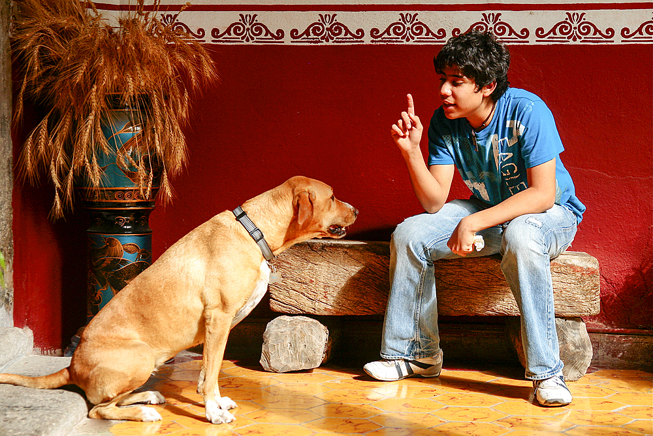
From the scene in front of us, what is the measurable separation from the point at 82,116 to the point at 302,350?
1.68m

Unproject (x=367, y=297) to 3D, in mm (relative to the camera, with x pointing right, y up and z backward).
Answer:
(226, -438, -3191)

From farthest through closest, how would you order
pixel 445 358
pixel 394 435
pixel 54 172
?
pixel 445 358 → pixel 54 172 → pixel 394 435

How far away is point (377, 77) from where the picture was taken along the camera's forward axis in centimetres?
356

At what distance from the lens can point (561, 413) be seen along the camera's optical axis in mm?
2525

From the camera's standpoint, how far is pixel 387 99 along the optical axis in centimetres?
358

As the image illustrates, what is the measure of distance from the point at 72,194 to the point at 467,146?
87.3 inches

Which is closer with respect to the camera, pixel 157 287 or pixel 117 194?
pixel 157 287

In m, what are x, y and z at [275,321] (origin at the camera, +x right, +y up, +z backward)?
(-0.28, -0.58, -3.24)

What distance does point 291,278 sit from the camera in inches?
127

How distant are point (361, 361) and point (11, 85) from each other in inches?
97.8

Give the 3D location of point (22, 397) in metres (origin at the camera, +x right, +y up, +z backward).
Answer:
(-1.25, -0.74, -2.37)

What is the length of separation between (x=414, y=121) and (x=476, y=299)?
101cm

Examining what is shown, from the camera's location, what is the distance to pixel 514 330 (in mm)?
3178

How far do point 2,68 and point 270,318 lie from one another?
2.08 meters

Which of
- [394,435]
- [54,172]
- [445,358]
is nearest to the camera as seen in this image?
[394,435]

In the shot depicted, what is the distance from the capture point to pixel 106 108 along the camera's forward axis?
2.96m

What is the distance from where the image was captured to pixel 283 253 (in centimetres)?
324

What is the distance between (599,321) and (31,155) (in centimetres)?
335

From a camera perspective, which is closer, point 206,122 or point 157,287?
point 157,287

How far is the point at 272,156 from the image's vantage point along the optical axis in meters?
3.67

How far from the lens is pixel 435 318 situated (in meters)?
3.04

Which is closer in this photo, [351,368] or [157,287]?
[157,287]
